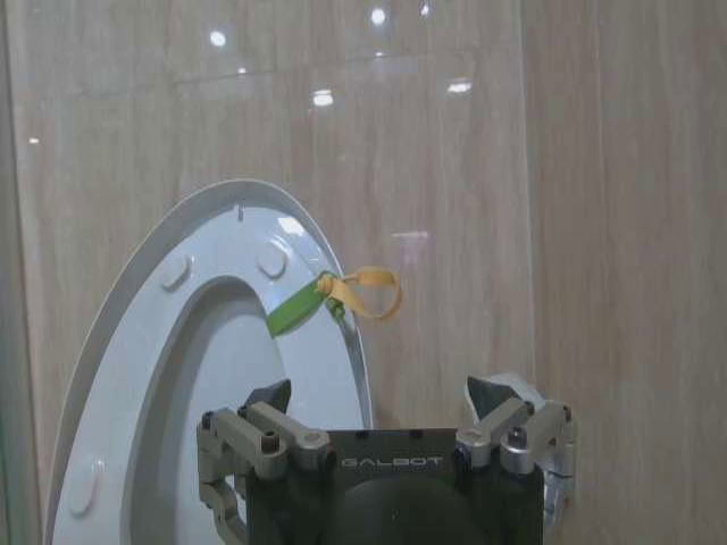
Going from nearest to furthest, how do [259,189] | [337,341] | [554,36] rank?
1. [337,341]
2. [259,189]
3. [554,36]

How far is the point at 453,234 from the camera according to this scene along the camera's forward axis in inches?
27.23

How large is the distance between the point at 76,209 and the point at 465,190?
0.800 metres

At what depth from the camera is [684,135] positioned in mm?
363

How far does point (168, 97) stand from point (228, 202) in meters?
0.378

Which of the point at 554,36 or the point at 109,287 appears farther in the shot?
the point at 109,287

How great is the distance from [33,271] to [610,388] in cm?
107.9

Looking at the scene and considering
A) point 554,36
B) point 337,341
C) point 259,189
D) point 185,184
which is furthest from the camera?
point 185,184

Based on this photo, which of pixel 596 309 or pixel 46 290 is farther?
pixel 46 290

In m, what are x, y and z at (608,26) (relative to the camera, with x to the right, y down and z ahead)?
(0.314, -0.245, 0.481)

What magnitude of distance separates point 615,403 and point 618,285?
4.65 inches

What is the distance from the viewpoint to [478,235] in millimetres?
686

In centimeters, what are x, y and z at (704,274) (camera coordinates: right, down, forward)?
(31.4, -0.1, 34.3)

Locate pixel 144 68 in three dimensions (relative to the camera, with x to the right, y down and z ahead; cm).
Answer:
(-46.4, -32.3, 75.9)

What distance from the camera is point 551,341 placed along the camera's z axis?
653 millimetres

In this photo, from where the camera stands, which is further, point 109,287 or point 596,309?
point 109,287

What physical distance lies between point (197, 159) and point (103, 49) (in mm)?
279

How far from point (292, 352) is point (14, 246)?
778 mm

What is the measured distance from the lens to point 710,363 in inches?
13.36

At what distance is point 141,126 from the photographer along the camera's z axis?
75.9cm

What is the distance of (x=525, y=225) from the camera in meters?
0.678

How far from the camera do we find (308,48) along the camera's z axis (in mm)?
728

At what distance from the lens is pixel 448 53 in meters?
0.707
